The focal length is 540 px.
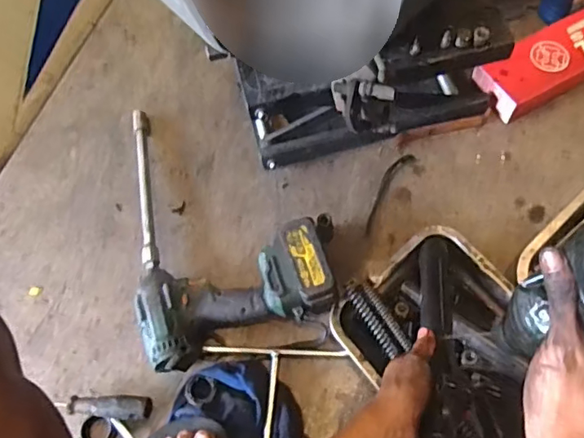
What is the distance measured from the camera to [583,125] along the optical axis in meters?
0.85

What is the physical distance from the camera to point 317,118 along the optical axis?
0.84 metres

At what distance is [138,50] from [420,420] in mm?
798

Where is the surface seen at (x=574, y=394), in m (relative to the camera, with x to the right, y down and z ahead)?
(0.168, 0.104, 0.314)

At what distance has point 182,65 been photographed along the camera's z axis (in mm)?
969

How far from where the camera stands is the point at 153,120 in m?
0.91

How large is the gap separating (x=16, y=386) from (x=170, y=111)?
63.7 cm

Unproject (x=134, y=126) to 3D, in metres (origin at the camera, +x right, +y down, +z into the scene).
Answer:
(-0.251, -0.150, 0.895)

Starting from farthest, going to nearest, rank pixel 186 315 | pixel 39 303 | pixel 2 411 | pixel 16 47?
pixel 39 303
pixel 186 315
pixel 2 411
pixel 16 47

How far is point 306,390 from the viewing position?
710 millimetres

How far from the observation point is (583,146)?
0.83m

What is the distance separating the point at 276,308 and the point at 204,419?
0.15m

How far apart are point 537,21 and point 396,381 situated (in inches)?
30.59

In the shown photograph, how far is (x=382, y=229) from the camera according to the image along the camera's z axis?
2.603ft

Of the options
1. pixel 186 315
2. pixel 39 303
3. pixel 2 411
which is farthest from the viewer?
pixel 39 303

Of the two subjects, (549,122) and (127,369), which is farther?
(549,122)

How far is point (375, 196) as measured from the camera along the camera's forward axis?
822 mm

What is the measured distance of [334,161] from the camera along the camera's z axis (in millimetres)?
852

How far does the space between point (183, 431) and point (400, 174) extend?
1.531 feet

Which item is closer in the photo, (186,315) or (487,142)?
(186,315)

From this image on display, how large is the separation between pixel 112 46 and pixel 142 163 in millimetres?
270

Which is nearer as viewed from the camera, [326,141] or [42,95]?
[42,95]

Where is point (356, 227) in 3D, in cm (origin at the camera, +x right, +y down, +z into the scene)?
(10.0, 1.2, 80.6)
